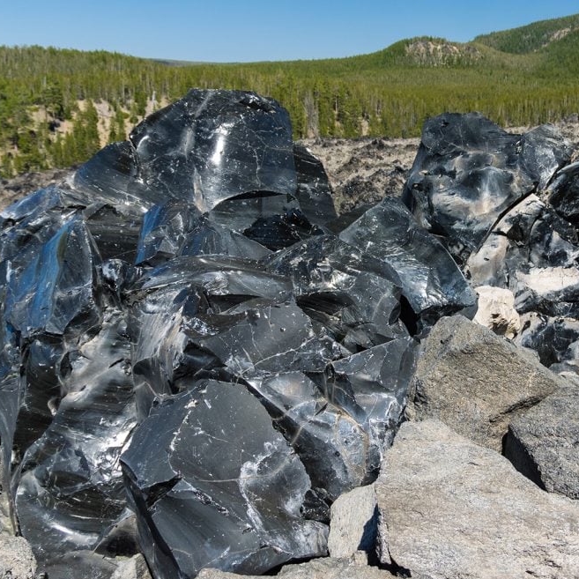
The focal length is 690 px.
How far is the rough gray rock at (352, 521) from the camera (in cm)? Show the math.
Endpoints: (352, 489), (352, 556)
Actual size ≈ 30.8 cm
Size in the image = 556 − 489 = 67 px
Depth = focal length × actual size / size in the image = 690 × 30.8 / 67 = 317.2 cm
